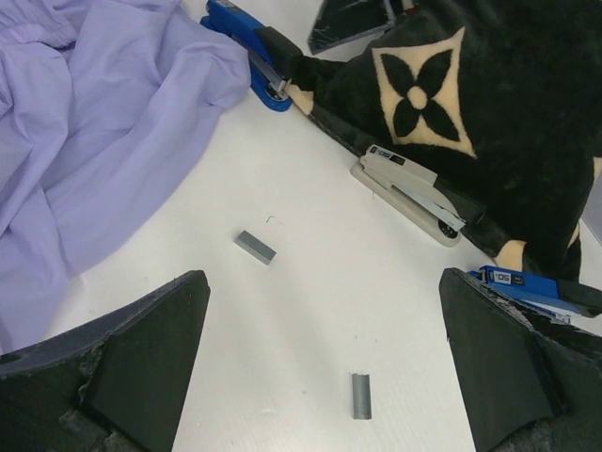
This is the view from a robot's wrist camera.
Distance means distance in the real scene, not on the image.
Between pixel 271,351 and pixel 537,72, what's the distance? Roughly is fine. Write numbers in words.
thirty-seven centimetres
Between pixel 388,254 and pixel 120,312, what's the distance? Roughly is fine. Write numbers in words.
thirty-five centimetres
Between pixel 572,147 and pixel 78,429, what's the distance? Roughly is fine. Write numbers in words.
forty-eight centimetres
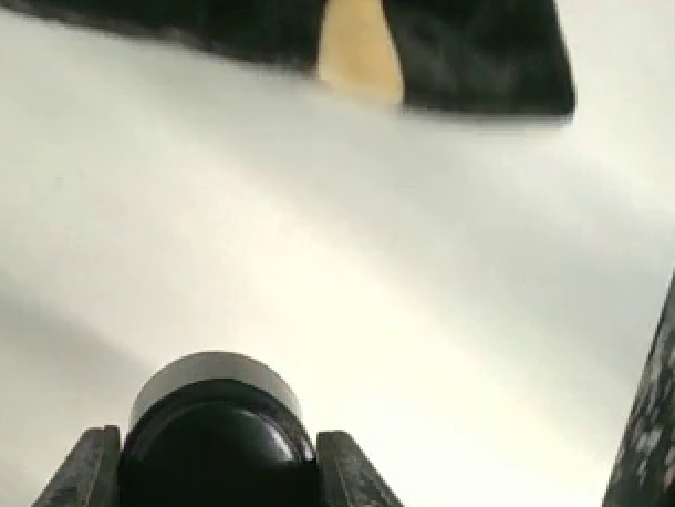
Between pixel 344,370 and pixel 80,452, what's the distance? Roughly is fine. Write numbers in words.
twenty-two centimetres
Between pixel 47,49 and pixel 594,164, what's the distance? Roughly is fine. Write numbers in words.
twenty-five centimetres
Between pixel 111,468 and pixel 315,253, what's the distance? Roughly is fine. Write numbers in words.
twenty-four centimetres
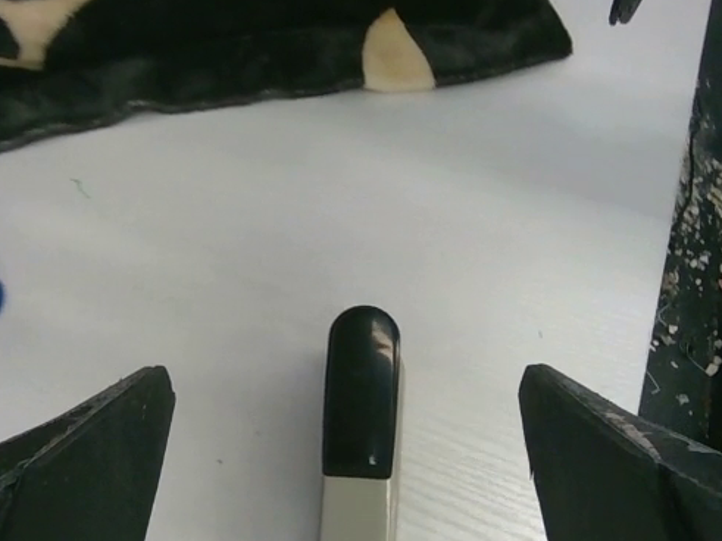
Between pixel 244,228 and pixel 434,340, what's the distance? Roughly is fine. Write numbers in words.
twelve centimetres
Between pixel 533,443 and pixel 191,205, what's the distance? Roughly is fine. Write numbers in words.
twenty-five centimetres
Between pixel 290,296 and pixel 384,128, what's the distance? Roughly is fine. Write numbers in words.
twelve centimetres
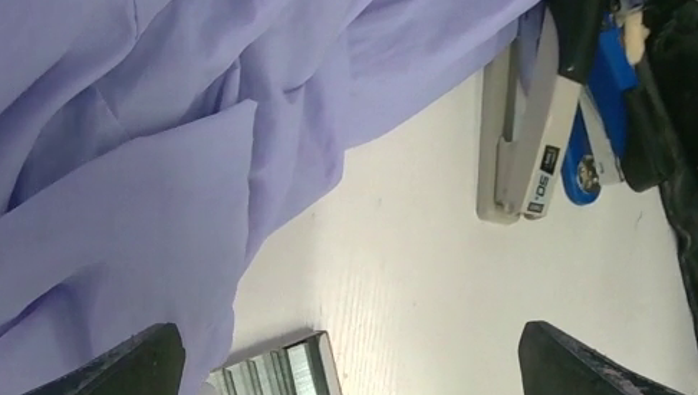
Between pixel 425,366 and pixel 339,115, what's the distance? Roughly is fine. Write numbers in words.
sixteen centimetres
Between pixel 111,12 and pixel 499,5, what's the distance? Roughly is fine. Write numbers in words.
twenty-two centimetres
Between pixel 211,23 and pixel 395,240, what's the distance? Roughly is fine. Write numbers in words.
eighteen centimetres
